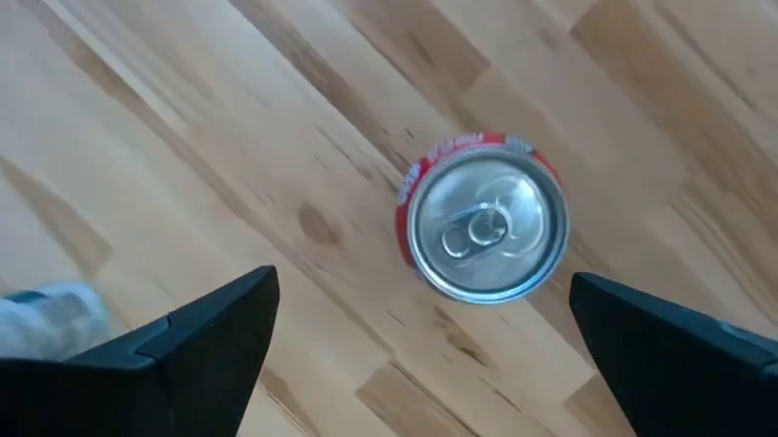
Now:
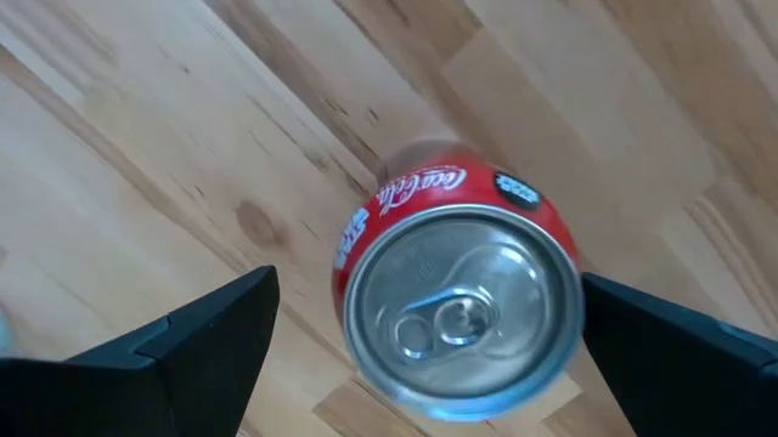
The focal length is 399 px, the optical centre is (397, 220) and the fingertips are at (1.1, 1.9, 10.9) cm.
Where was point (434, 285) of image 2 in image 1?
[468, 203]
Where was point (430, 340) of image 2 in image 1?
[467, 242]
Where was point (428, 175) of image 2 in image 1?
[458, 138]
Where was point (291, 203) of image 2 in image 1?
[342, 206]
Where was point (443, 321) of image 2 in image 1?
[474, 227]
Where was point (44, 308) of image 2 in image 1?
[136, 300]
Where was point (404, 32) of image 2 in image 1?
[431, 72]
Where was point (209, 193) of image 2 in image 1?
[278, 201]
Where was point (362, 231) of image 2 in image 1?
[417, 177]
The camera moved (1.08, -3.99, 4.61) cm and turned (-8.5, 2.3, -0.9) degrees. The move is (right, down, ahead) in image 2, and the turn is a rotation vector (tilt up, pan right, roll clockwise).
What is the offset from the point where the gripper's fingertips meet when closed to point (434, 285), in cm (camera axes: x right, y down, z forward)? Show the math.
Match in image 1: (468, 203)
Lens distortion: small
Without the rotation = (468, 203) rotated by (8.5, -2.3, 0.9) degrees = (453, 144)
Parallax in y = 144 - 285 = -141 px
Pixels from centre = 144 - 220 = -76 px
Depth = (focal length * move down - pixels from centre * move ahead) / parallax = (399 * (-3.99) - (-76) * 4.61) / (-141) = (-1592.01 - (-350.36)) / (-141) = -1241.65 / (-141) = 8.8 cm
Right of the camera = (x - centre x) * depth / focal length = (434 - 397) * 8.8 / 399 = 0.8 cm
Down from the camera = (y - centre y) * depth / focal length = (285 - 220) * 8.8 / 399 = 1.4 cm
From the fingertips = (right, down, depth) - fingertips = (0.8, 1.4, 8.8) - (1.1, 1.9, 10.9) = (-0.3, -0.5, -2.1) cm
Between the fingers? maybe
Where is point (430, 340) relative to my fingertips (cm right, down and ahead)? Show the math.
Match in image 1: (467, 242)
Lens distortion: small
Without the rotation = (467, 242) rotated by (8.5, -2.3, 0.9) degrees = (451, 184)
Parallax in y = 184 - 340 = -156 px
Pixels from centre = 184 - 220 = -36 px
Depth = (focal length * move down - pixels from centre * move ahead) / parallax = (399 * (-3.99) - (-36) * 4.61) / (-156) = (-1592.01 - (-165.96)) / (-156) = -1426.05 / (-156) = 9.1 cm
Right of the camera = (x - centre x) * depth / focal length = (430 - 397) * 9.1 / 399 = 0.8 cm
Down from the camera = (y - centre y) * depth / focal length = (340 - 220) * 9.1 / 399 = 2.7 cm
From the fingertips = (right, down, depth) - fingertips = (0.8, 2.7, 9.1) - (1.1, 1.9, 10.9) = (-0.3, 0.8, -1.8) cm
Between the fingers? yes
